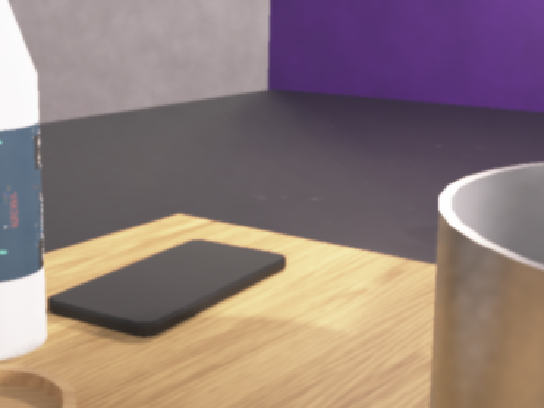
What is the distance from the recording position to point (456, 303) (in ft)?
0.87

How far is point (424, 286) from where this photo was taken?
0.58 metres

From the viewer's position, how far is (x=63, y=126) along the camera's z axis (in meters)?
1.20

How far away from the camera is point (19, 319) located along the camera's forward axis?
444mm
